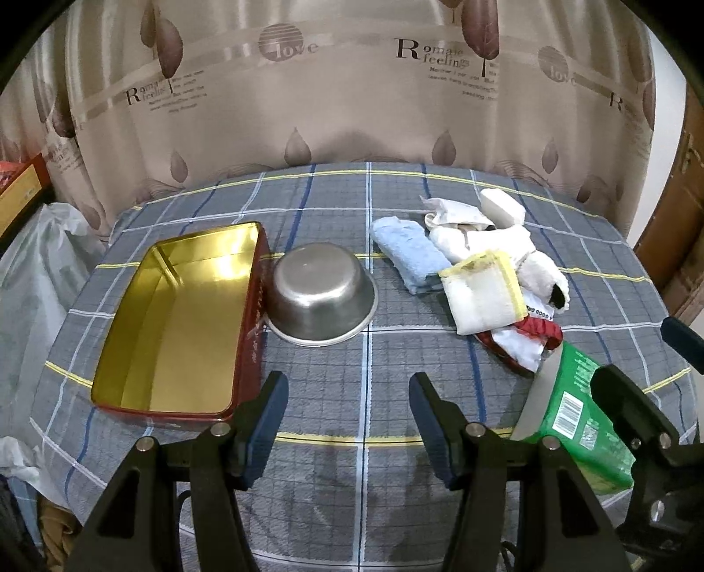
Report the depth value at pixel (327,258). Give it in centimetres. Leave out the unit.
27.0
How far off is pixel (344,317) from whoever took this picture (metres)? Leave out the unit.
0.255
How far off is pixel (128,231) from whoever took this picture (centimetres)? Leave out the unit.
42.2
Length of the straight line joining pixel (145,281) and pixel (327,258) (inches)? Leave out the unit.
9.7
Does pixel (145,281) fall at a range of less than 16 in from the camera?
Yes.
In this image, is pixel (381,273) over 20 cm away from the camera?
Yes.
